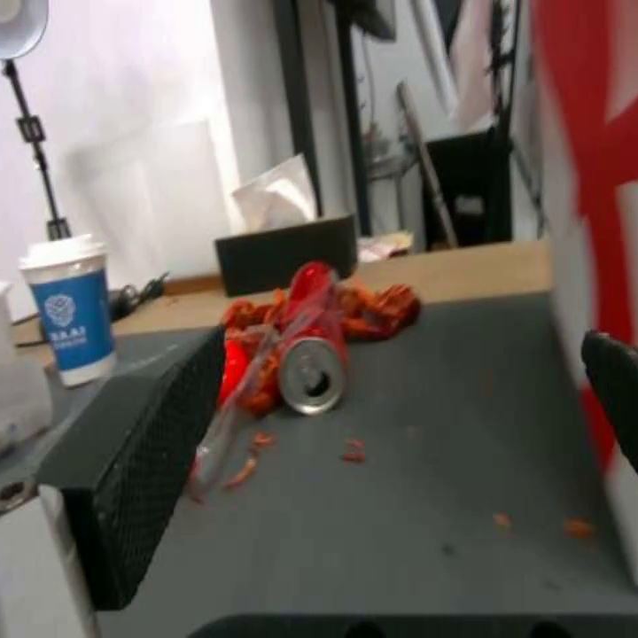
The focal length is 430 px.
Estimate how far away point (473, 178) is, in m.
2.536
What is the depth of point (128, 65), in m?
0.803
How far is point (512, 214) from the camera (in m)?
2.187
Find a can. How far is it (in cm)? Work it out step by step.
Pixel: (313, 375)
Edge pixels: (278, 380), (344, 369)
Size in the image = sqrt((344 - 278)^2 + (380 - 369)^2) = 67 px
Physical size: about 5.8 cm
Depth = focal length * physical size / size in the image = 430 * 5.8 / 67 = 37.2 cm
